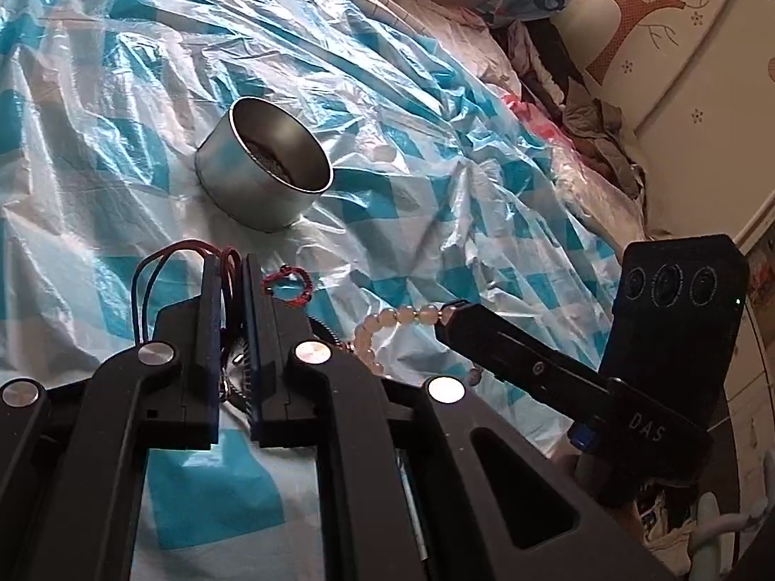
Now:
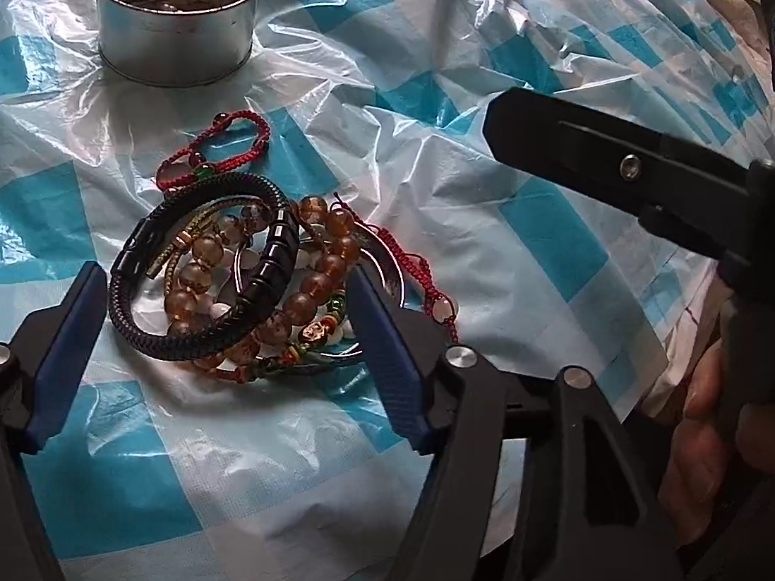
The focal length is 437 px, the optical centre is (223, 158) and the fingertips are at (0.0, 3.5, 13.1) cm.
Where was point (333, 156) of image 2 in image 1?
[343, 316]
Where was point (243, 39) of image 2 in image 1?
[301, 210]
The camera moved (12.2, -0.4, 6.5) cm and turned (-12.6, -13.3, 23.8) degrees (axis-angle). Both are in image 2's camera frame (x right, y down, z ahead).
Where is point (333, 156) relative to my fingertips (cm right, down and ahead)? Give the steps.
In image 1: (343, 316)
Lens distortion: too large to triangulate
Estimated depth ≈ 20.4 cm
Right of the camera ≈ 5.3 cm
Down from the camera ≈ -0.1 cm
Offset = (right, down, depth) - fingertips = (5.3, -0.1, 20.4) - (0.0, 3.5, 13.1) = (5.3, -3.6, 7.3) cm
Would closing now pinch that exact spot? no
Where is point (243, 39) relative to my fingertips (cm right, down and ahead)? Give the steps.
In image 1: (301, 210)
Lens distortion: small
Without the rotation = (301, 210) rotated by (12.6, 13.3, -23.8) degrees = (406, 55)
Shift in x = 406 - 243 = 163 px
Pixels from centre = 406 - 223 = 183 px
Depth = (focal length · move right - pixels from centre · move ahead) / shift = (437 · 12.2 - 183 · 6.5) / 163 = (5331.4 - 1189.5) / 163 = 4141.9 / 163 = 25.4 cm
Right of the camera ≈ 1.2 cm
Down from the camera ≈ -7.1 cm
Offset = (right, down, depth) - fingertips = (1.2, -7.1, 25.4) - (0.0, 3.5, 13.1) = (1.2, -10.6, 12.3) cm
Would closing now pinch that exact spot? no
